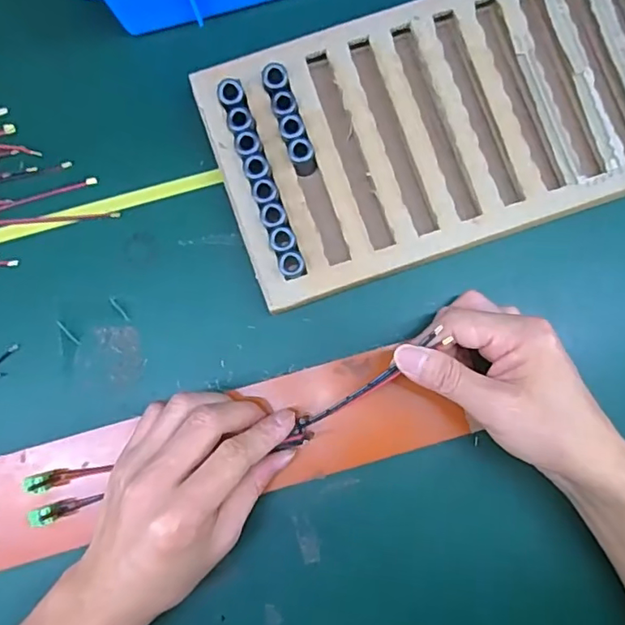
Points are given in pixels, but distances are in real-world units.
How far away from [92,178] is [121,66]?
8.6 centimetres

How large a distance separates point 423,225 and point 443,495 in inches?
7.31

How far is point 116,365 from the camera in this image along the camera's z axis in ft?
1.30

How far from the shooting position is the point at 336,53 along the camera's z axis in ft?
1.26

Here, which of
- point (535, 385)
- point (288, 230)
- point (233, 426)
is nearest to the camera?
point (535, 385)

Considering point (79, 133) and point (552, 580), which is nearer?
point (552, 580)

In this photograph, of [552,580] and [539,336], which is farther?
[552,580]

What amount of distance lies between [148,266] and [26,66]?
176 mm

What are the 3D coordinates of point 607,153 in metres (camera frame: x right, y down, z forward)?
(0.203, -0.109, 0.364)

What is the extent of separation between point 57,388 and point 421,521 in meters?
0.27

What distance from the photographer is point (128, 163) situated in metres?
0.41

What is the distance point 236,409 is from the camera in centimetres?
33.6

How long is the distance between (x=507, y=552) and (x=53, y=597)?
286 millimetres

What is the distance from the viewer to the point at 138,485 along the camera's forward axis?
1.011 ft

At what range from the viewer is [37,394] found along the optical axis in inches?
15.62

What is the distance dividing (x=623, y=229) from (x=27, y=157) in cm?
43.2

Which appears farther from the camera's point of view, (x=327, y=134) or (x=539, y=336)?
(x=327, y=134)

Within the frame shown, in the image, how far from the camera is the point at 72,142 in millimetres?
414

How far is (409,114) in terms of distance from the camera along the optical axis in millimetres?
376

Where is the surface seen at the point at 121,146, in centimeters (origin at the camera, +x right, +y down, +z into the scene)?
(-13.8, -12.1, 41.4)

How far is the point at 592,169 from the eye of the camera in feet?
1.24

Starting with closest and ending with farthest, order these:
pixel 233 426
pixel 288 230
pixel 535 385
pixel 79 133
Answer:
1. pixel 535 385
2. pixel 233 426
3. pixel 288 230
4. pixel 79 133

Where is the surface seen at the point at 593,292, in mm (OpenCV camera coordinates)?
(205, -15, 384)
